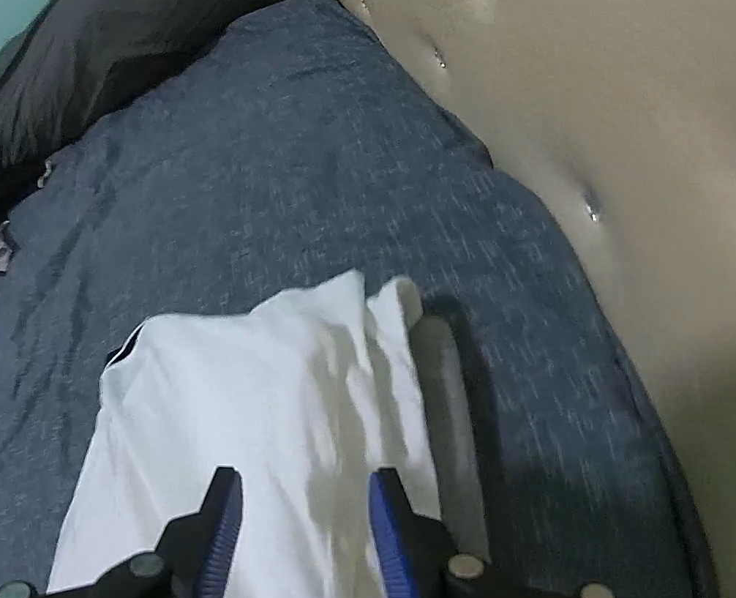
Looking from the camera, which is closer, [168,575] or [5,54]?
[168,575]

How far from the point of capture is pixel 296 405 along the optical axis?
0.535ft

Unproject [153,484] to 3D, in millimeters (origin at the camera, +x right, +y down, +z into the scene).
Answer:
(-96, 82, 173)

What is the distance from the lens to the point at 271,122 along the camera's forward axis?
41.4 centimetres

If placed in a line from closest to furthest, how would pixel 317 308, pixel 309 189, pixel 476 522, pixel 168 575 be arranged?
pixel 168 575
pixel 476 522
pixel 317 308
pixel 309 189

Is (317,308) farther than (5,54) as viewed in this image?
No

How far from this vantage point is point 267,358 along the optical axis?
18.4 centimetres

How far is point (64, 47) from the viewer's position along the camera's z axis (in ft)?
1.63

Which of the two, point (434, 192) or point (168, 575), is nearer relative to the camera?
point (168, 575)

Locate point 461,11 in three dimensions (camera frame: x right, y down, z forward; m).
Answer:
(0.062, -0.177, 0.231)

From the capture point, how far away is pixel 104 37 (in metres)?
0.50

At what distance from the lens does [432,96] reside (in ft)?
1.19

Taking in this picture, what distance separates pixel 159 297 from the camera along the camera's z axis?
0.34 m

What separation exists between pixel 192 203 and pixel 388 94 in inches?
8.01

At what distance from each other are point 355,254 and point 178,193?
0.23 m

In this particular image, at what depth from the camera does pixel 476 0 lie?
20.5 cm

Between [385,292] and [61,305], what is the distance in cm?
37.6

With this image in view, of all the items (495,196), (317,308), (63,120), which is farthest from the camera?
(63,120)

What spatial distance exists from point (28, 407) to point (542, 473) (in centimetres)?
43.1

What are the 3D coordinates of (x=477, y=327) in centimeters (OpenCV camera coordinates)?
(5.7, 1.4, 23.1)

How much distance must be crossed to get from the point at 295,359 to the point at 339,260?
124mm

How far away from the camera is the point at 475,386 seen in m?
0.21

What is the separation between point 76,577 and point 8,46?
0.90 metres
